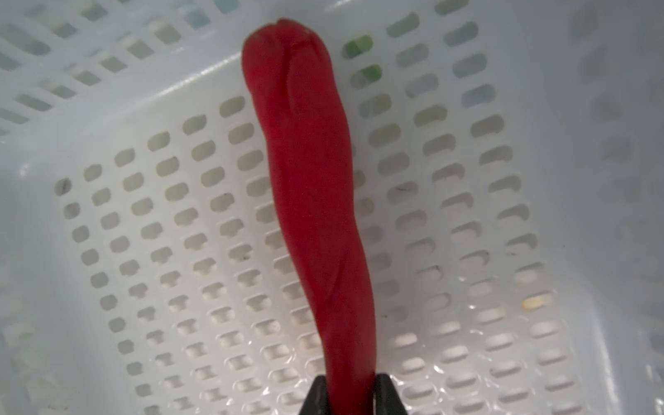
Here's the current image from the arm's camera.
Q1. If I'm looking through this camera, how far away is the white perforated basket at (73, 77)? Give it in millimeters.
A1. About 102 mm from the camera.

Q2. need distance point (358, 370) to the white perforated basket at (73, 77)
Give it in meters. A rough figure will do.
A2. 0.13 m

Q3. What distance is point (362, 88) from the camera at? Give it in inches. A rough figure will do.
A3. Somewhere near 4 in.

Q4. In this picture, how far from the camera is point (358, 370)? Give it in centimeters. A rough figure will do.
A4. Estimated at 7 cm.

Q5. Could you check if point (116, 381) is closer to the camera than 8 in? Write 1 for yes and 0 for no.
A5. 1

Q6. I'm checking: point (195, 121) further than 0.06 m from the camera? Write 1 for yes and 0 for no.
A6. 1

